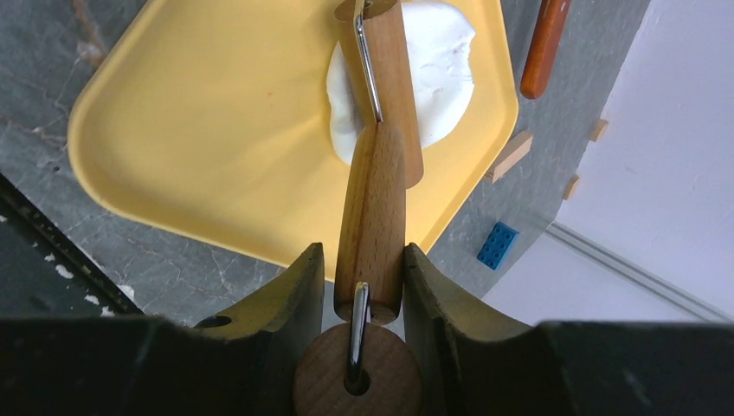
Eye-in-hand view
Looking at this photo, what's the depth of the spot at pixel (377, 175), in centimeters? 15.2 cm
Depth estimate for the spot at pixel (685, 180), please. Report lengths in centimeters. 62.3 cm
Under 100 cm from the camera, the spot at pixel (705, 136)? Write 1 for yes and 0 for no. 1
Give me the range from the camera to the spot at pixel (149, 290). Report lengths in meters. 0.187 m
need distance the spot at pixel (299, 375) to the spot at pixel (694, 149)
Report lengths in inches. 29.6 in
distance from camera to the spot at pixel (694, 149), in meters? 0.592 m
